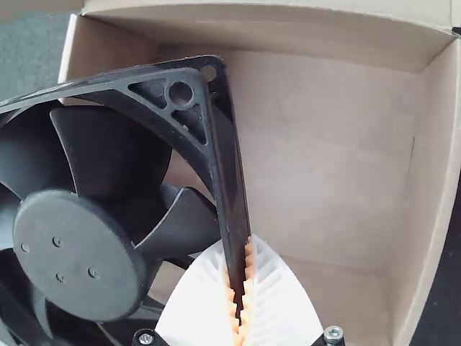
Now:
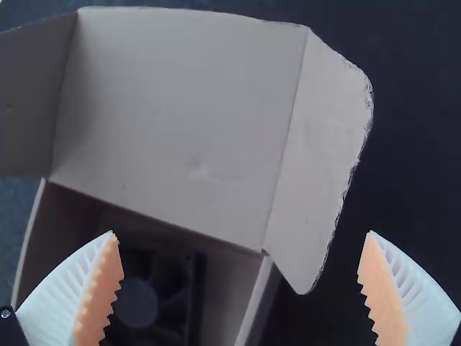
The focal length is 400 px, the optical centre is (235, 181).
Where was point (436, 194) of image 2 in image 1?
out of view
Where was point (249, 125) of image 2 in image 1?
out of view
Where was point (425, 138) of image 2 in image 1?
out of view
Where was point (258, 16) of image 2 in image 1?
out of view
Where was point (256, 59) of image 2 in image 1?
out of view
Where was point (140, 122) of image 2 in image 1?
out of view
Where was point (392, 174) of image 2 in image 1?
out of view
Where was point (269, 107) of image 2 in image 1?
out of view
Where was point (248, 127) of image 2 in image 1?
out of view
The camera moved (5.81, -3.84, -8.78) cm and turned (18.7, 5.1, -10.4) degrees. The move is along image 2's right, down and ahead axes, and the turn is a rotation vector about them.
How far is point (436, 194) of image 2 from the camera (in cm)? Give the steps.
In image 1: out of view, so can't triangulate
Depth by eye ≈ 28.2 cm
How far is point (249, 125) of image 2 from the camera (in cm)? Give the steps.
In image 1: out of view, so can't triangulate
Depth by eye ≈ 21.0 cm
